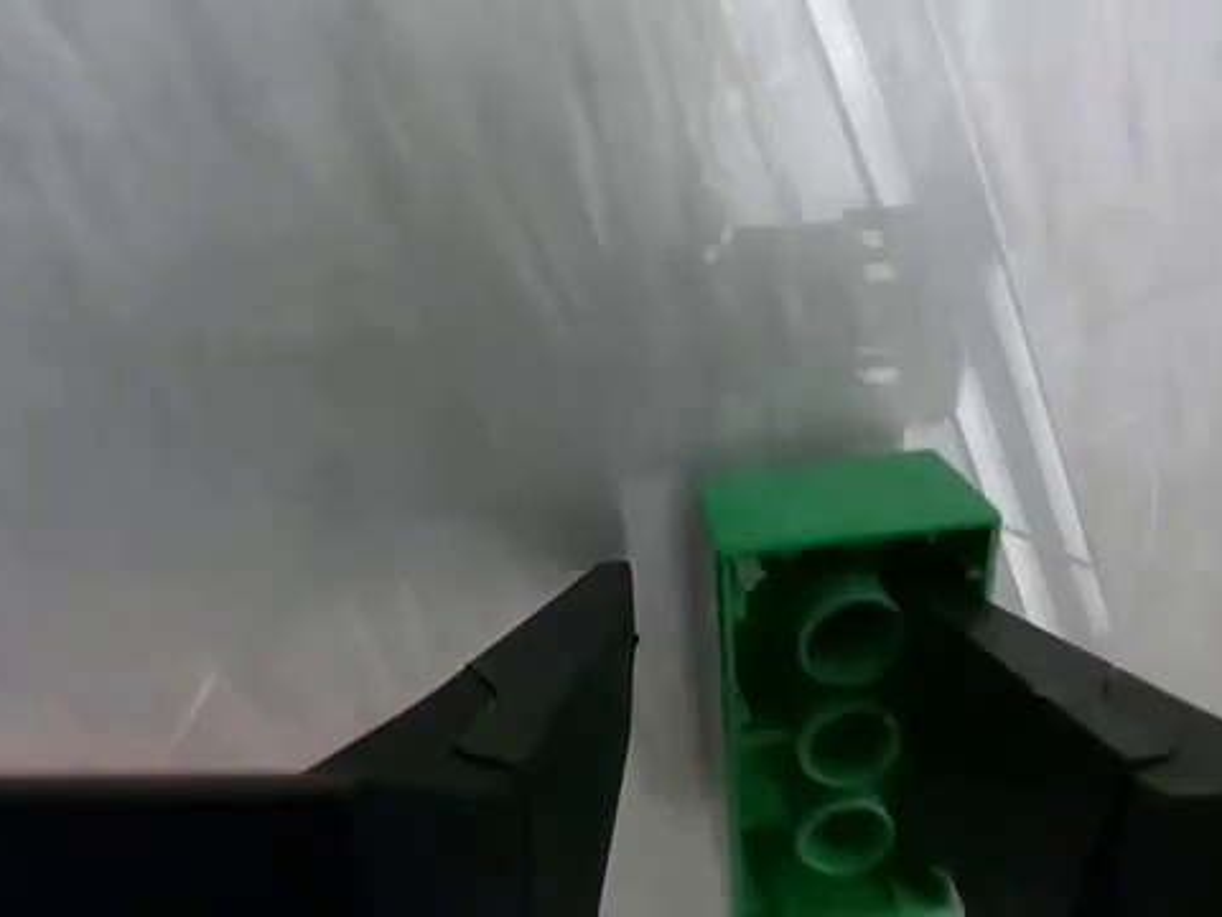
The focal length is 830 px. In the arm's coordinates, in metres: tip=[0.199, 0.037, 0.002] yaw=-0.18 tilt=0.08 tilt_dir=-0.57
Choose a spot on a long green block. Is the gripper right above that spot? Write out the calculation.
Long green block: at (836, 668)
Spot straight below the gripper: (760, 600)
Offset right in the image ≈ 0.006 m
Offset up in the image ≈ -0.001 m
Image right, in the arm's axes = (cos(yaw), sin(yaw)) = (cos(-0.18), sin(-0.18)) = (0.984, -0.179)
Image up, in the arm's axes = (-sin(yaw), cos(yaw)) = (0.179, 0.984)
Move = offset right × image right + offset up × image up = 0.006 × (0.984, -0.179) + (-0.001) × (0.179, 0.984) = (0.006, -0.002) m
New position = tip + move = (0.199, 0.037) + (0.006, -0.002) = (0.205, 0.035) m
Distance to move = √(0.006² + (-0.002)²) = 0.006 m
Lined up (within 0.02 m)? 0.006 < 0.02, so yes
